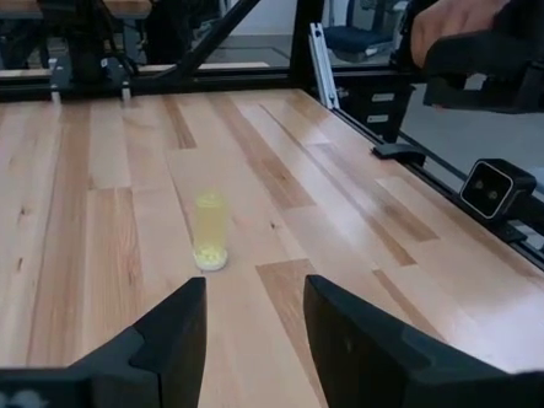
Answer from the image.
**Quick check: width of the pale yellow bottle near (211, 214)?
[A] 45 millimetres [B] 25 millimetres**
B

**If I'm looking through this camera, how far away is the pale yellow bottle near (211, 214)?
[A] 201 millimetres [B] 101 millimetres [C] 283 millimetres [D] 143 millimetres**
C

